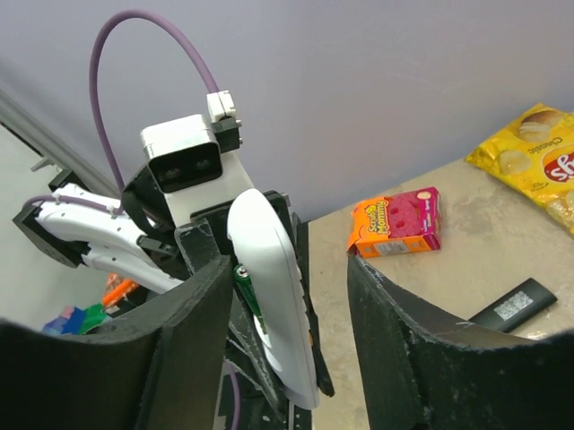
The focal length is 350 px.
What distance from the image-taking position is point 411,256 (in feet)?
1.869

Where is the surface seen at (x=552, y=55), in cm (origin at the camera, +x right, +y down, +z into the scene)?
(41.5, -26.5, 56.2)

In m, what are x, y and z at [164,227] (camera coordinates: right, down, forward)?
(-0.117, 0.006, 0.317)

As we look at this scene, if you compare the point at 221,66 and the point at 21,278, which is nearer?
the point at 221,66

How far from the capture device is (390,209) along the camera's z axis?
1.989 ft

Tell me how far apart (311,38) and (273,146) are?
8.20 inches

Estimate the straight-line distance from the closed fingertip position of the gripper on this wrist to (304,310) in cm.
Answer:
2.2

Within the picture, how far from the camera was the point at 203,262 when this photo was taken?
0.698 feet

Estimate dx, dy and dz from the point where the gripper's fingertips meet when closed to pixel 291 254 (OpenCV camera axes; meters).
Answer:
(0.001, -0.005, -0.019)

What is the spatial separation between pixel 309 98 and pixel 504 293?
1.408 feet

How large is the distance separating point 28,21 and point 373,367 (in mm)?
719

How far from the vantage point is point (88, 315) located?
2.354 m

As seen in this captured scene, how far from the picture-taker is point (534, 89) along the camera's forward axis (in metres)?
0.597

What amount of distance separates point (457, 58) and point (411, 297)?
1.966ft

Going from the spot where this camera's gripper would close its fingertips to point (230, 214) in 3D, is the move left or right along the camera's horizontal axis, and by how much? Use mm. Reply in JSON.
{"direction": "left", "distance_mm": 24}

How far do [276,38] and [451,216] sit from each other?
40.3 centimetres

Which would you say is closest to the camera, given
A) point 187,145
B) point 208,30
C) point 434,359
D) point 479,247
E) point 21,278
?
point 434,359

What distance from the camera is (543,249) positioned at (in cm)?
46.4

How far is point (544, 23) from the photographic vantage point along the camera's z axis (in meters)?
0.531

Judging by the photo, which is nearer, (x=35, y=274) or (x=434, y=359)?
(x=434, y=359)

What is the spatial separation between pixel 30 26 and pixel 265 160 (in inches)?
17.14

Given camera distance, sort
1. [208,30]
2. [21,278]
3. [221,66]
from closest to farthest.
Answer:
[208,30], [221,66], [21,278]

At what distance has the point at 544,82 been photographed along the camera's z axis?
23.20 inches

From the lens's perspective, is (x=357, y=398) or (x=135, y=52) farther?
(x=135, y=52)

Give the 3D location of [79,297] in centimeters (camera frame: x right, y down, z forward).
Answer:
(-153.6, 55.4, 250.0)

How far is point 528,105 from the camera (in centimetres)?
61.6

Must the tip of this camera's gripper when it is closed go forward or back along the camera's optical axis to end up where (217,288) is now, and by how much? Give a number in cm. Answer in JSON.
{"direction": "back", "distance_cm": 4.0}
